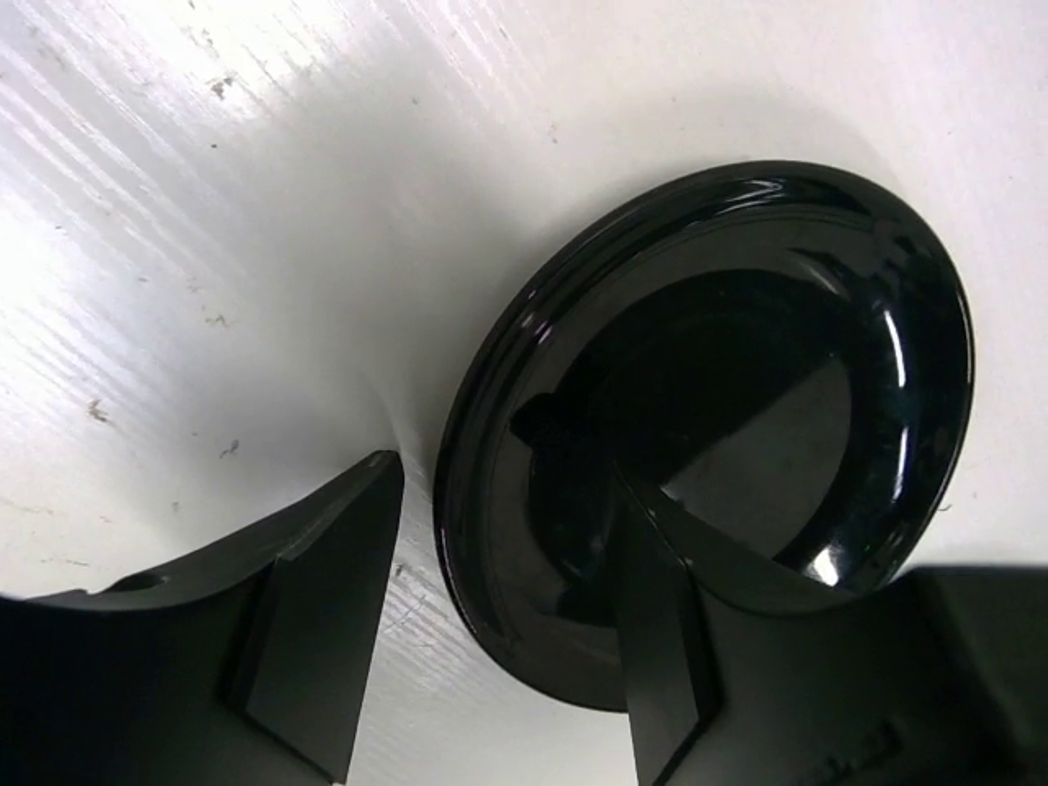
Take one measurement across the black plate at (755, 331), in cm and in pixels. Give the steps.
Actual size: about 14.9 cm
Opposite edges: (439, 546), (962, 293)
Size in the image = sqrt((962 - 439)^2 + (546 - 293)^2) = 581 px
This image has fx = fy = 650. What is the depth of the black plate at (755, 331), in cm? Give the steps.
Depth = focal length * actual size / size in the image = 650 * 14.9 / 581 = 16.7 cm
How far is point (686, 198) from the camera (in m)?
0.141
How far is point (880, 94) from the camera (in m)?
0.154
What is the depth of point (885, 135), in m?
0.159
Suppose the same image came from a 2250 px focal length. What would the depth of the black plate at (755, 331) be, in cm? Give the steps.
Depth = focal length * actual size / size in the image = 2250 * 14.9 / 581 = 57.7 cm
